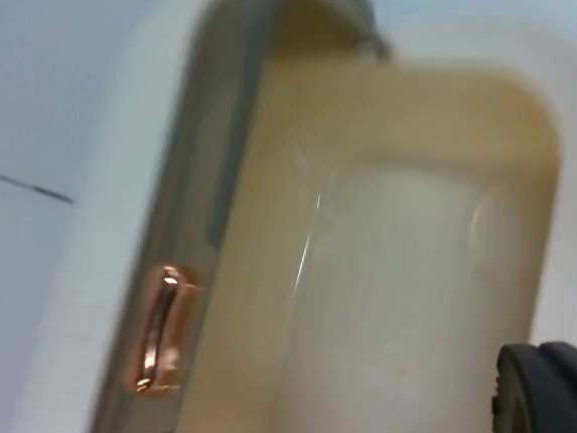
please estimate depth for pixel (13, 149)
Around 16.7 inches.
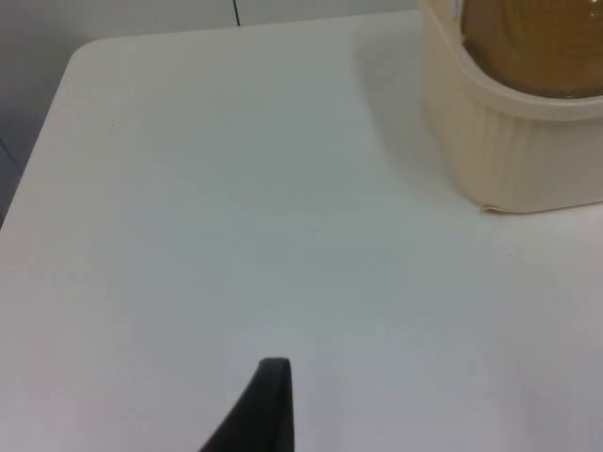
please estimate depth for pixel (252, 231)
Around 20.3 inches.
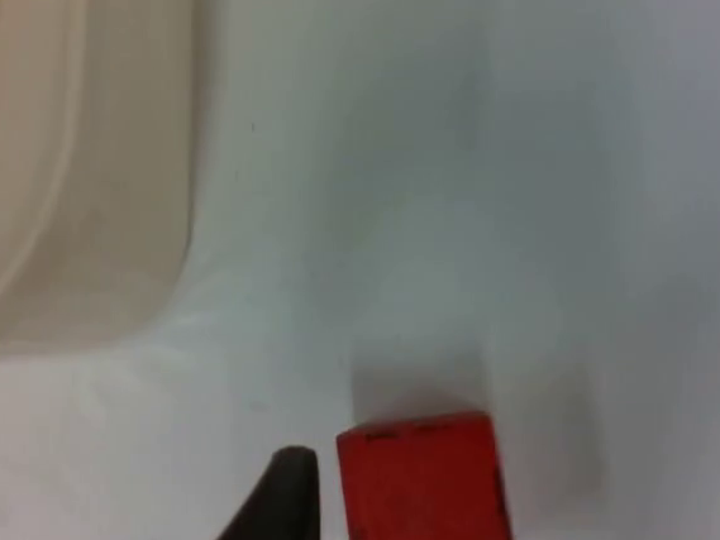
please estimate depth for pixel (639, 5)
Around 12.1 inches.
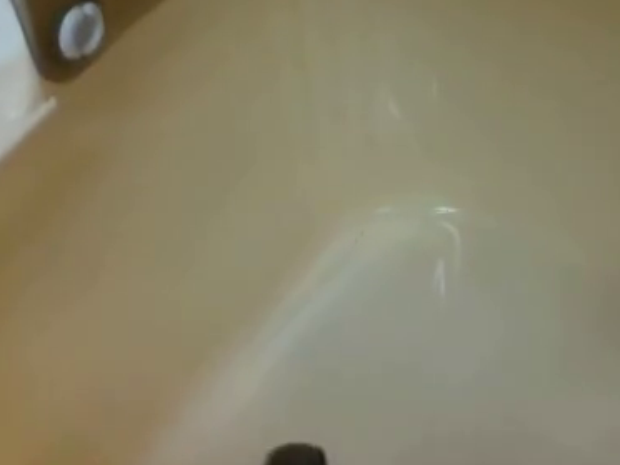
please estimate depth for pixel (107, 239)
Around 9.9 inches.
